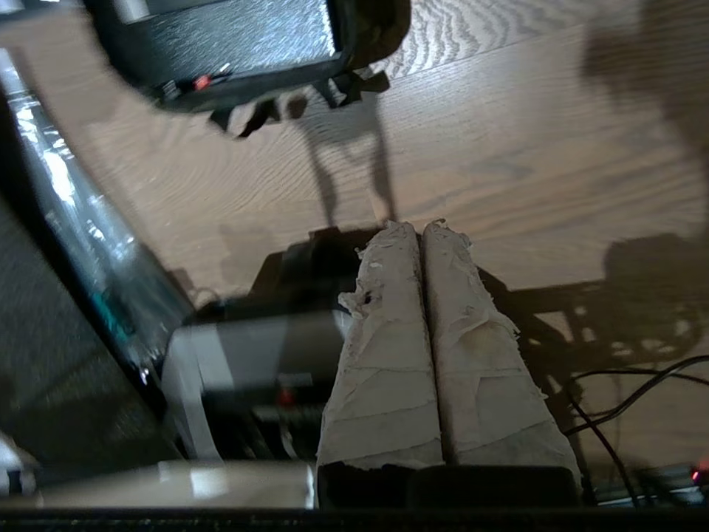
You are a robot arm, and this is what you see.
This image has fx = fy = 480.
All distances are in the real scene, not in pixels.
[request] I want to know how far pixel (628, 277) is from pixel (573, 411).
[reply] 11.3 in
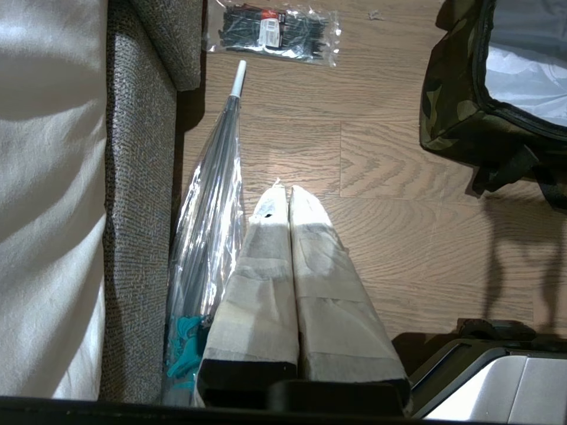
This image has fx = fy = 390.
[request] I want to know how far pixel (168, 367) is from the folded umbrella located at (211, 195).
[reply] 10.5 in
